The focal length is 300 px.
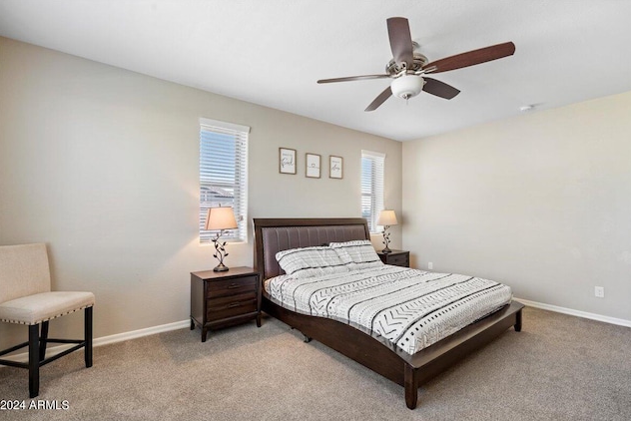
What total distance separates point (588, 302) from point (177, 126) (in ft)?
17.6

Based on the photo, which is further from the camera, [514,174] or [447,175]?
[447,175]

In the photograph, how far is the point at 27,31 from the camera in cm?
242

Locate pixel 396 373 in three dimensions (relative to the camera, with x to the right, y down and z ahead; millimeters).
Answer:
(564, 1129, 2074)

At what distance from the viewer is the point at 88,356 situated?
244cm

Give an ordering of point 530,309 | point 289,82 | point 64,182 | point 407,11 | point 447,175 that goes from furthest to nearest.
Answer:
point 447,175 > point 530,309 > point 289,82 > point 64,182 > point 407,11

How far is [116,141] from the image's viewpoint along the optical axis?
2981 mm

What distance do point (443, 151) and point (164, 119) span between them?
14.2 feet

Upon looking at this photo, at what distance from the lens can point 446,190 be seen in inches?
204

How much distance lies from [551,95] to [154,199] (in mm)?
4690

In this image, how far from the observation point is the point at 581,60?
9.06ft

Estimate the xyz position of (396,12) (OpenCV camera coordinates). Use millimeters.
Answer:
(582, -1414, 2145)

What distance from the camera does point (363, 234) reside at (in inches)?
192

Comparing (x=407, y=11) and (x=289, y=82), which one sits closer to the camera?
(x=407, y=11)

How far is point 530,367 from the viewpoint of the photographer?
2468 millimetres

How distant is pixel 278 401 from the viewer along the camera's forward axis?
2044 mm

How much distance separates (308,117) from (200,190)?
1928 millimetres

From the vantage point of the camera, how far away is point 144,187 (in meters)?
3.13

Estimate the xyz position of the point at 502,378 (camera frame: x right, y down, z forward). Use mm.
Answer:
(1444, 1297, 2309)

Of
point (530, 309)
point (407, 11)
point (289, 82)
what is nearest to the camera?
point (407, 11)

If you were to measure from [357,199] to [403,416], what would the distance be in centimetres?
357

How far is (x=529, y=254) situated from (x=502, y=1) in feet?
11.4

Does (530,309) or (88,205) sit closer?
(88,205)
